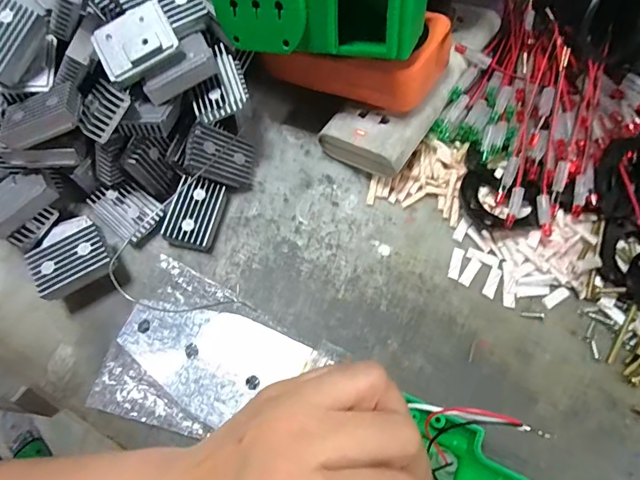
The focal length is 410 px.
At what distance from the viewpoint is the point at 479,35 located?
301mm

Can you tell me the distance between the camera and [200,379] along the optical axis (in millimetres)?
226

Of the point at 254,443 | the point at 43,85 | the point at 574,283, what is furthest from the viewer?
the point at 574,283

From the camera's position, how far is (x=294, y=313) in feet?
0.864

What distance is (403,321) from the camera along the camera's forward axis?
0.263 m

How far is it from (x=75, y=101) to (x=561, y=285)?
12.70 inches

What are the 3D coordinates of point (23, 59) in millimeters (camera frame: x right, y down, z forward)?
(-178, -108, 236)

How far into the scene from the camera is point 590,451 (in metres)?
0.239

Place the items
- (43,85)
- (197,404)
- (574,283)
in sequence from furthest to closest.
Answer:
(574,283)
(43,85)
(197,404)

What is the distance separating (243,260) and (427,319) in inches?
4.94

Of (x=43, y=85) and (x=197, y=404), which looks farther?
(x=43, y=85)

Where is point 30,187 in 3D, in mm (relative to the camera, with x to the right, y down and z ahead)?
(-181, -33, 246)

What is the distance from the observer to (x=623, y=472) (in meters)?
0.236

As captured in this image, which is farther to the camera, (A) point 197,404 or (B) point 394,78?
(B) point 394,78

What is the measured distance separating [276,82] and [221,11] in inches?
3.02

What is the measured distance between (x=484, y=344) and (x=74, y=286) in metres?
0.253

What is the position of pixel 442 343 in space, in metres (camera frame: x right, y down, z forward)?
(0.075, 0.064, 0.258)

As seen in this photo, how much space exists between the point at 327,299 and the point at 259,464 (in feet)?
0.435

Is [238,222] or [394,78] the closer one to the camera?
[394,78]

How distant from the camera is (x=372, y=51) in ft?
0.754

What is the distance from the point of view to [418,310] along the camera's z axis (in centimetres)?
26.5

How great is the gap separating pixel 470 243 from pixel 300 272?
11.5cm

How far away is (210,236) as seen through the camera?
27.6 centimetres
